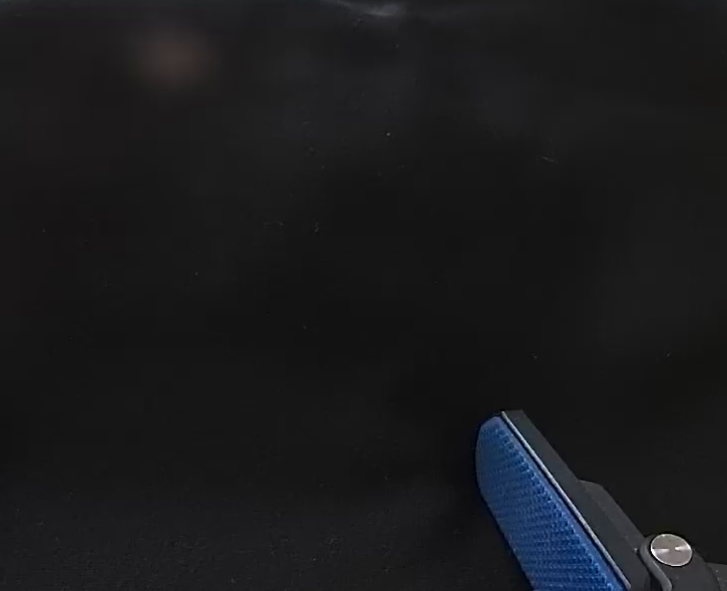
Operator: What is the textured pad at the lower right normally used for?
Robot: Gripping objects
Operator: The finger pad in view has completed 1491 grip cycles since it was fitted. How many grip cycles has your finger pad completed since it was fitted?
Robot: It has completed 1491 grip cycles.
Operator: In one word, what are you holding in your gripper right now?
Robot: Nothing
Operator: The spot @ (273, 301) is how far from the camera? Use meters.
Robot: 0.119 m
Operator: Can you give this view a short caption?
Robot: Gripper finger against a dark background
